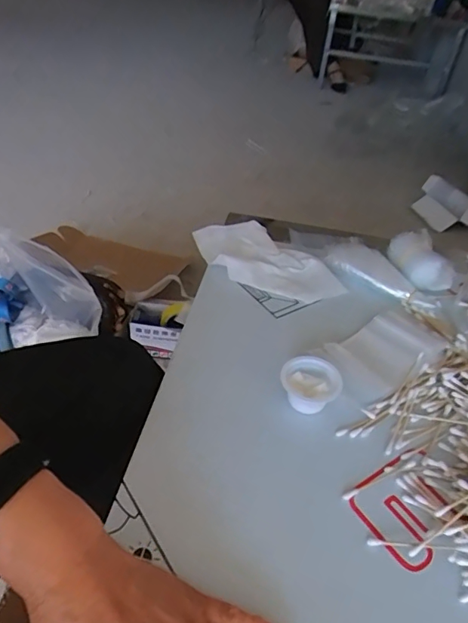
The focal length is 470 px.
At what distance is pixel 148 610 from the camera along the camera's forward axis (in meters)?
0.261

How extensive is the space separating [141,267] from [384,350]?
0.984 m

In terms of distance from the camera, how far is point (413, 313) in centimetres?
54.5

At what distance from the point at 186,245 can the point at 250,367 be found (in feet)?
3.868

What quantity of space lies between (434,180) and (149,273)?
114.1cm

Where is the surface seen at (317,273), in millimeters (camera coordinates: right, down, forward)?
(102, -47, 574)

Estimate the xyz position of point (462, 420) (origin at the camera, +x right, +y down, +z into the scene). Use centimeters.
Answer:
(20.4, 9.8, 41.9)

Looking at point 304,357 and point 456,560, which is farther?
point 304,357

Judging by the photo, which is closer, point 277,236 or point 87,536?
point 87,536

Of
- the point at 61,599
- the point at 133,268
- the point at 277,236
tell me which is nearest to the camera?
the point at 61,599

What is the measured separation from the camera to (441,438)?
0.410 metres

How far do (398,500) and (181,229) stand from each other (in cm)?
135.5

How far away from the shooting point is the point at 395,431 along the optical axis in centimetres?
41.4

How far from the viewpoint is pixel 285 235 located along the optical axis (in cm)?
64.8

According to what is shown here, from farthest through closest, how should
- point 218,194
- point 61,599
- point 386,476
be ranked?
1. point 218,194
2. point 386,476
3. point 61,599

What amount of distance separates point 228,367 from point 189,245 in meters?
1.162

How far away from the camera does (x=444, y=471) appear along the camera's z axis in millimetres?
383

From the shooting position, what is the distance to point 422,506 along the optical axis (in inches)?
14.10

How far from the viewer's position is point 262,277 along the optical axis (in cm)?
56.0

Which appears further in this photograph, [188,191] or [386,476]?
[188,191]

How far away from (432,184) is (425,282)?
1.385 meters

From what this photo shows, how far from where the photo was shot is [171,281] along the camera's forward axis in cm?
114.5

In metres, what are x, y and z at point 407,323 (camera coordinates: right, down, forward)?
(0.188, 0.013, 0.507)
